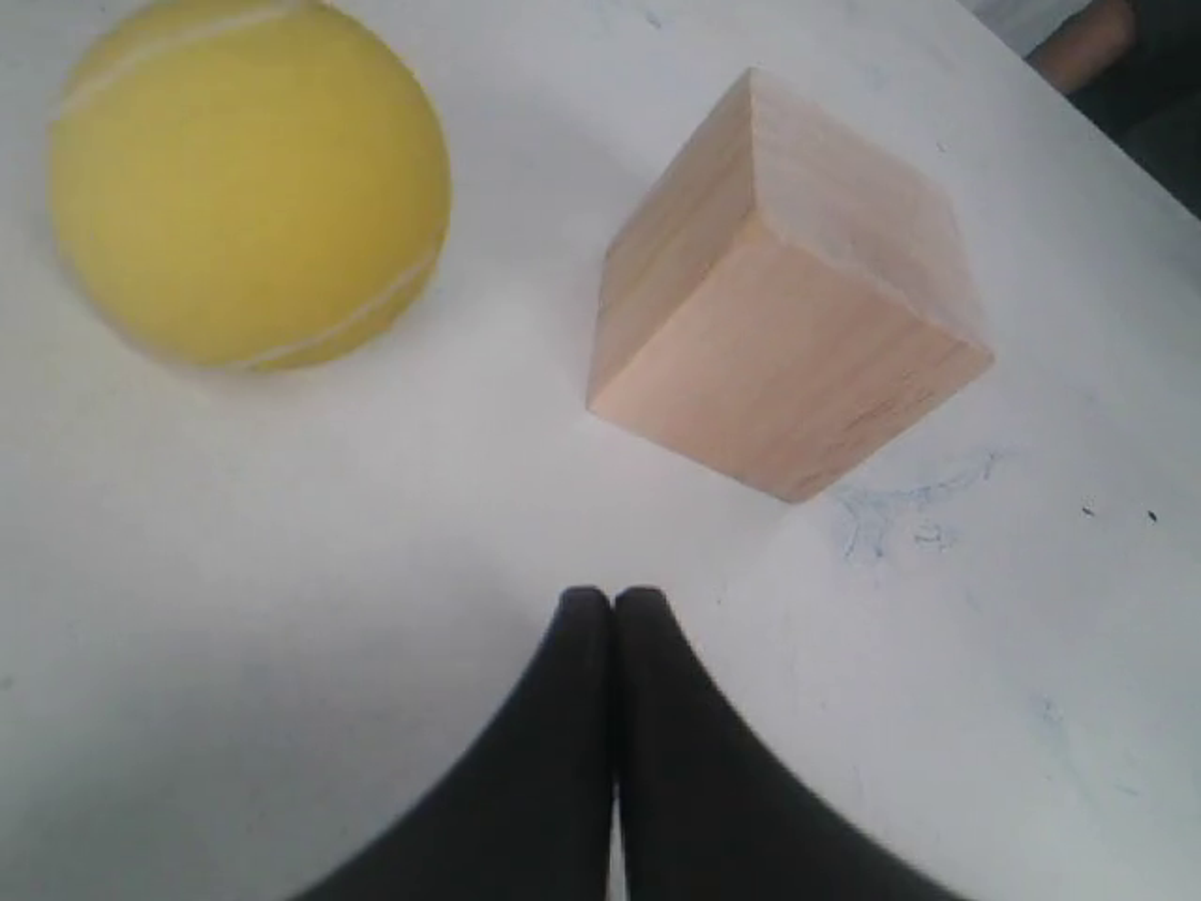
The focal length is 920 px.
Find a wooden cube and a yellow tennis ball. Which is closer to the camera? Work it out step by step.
Wooden cube: at (790, 310), depth ≈ 17.5 cm
Yellow tennis ball: at (252, 169), depth ≈ 13.3 cm
Comparison: 13.3 < 17.5
Closer to the camera: yellow tennis ball
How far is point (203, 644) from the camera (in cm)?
13.4
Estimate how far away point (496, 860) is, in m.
0.063
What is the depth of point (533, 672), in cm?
9.3
